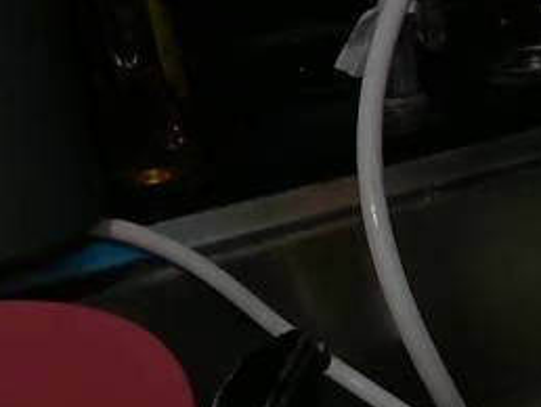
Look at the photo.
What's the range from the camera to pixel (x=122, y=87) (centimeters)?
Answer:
Around 44.6 centimeters.
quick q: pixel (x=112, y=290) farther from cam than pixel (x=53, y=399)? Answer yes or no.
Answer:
Yes.
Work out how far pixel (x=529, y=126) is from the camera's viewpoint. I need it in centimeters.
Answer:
Around 48.8 centimeters.
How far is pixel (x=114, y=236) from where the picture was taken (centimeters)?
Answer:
Around 42.9 centimeters.
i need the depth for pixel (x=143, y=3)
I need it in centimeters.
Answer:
Around 43.9 centimeters.
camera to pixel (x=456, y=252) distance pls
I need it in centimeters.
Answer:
Around 46.6 centimeters.
